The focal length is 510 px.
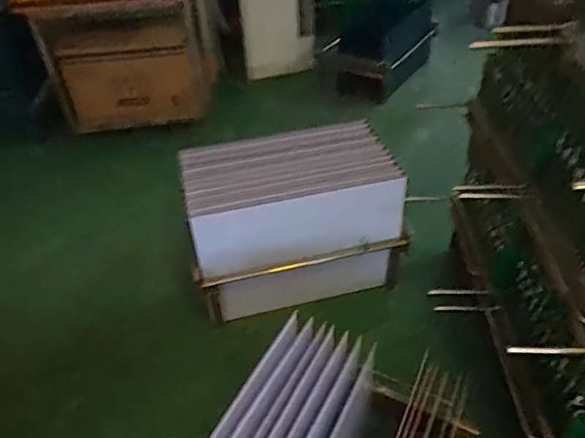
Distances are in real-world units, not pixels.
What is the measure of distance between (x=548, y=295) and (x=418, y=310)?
56.2cm

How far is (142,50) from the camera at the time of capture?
2.620m

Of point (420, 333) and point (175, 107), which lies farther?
point (175, 107)

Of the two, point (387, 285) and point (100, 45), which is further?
point (100, 45)

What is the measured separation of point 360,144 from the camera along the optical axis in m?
1.504

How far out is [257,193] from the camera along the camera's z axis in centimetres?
143.9

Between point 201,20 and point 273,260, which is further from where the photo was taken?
point 201,20

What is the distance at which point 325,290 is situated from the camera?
1.584 metres

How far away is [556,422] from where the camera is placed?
97.9 centimetres

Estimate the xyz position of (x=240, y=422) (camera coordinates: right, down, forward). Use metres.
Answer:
(-0.087, 0.342, 0.856)

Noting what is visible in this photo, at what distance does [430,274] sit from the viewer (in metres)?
1.662

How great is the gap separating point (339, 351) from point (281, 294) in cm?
60.6

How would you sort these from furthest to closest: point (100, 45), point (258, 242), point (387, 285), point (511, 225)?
point (100, 45) → point (387, 285) → point (258, 242) → point (511, 225)

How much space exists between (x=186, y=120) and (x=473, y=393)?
2.089m

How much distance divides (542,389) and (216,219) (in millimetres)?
848

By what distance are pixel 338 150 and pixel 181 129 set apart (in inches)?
61.09

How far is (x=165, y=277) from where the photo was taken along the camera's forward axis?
1.470 meters

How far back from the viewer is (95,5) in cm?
210.6

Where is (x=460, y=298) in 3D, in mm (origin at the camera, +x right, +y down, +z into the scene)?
(439, 210, 1332)

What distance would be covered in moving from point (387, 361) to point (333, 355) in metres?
0.592

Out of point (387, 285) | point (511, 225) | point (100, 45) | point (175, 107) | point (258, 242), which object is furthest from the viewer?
point (175, 107)

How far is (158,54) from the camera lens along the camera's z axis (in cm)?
260.6

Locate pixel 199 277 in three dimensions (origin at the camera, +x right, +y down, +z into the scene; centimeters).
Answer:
(-26.7, 16.8, 146.7)
